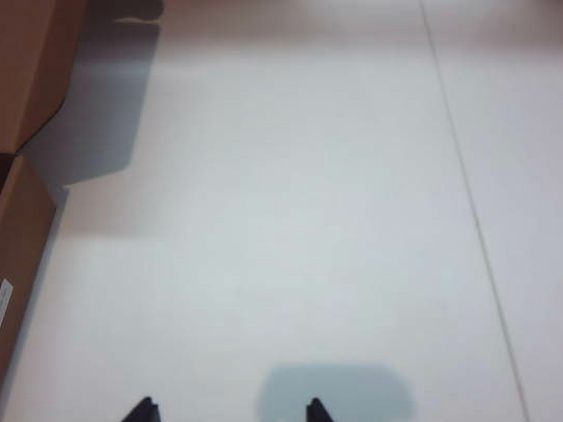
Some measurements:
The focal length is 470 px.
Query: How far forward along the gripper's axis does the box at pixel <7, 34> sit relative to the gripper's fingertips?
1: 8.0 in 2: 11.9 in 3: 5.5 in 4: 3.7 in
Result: 2
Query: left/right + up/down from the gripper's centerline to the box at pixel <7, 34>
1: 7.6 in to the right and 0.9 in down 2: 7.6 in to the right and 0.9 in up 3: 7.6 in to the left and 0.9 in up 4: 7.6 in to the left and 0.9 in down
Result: 3
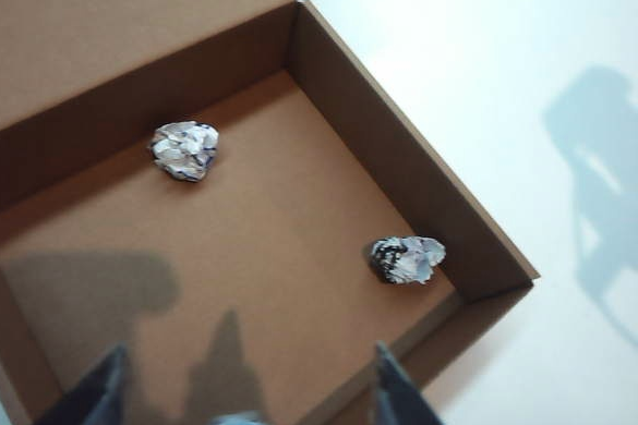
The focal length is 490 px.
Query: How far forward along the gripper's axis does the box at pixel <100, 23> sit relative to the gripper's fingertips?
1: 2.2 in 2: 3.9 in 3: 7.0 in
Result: 3
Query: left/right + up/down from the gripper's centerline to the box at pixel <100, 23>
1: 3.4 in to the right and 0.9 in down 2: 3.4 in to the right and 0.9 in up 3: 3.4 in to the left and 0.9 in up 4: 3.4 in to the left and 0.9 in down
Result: 3
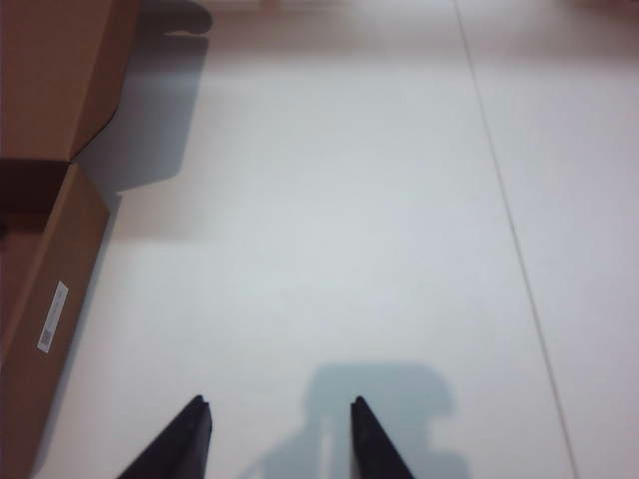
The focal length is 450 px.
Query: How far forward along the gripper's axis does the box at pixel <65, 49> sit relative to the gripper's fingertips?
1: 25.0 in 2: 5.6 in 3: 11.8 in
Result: 3
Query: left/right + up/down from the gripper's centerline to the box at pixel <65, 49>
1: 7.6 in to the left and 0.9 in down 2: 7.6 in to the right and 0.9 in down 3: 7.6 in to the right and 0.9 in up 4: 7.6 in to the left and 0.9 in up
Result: 4
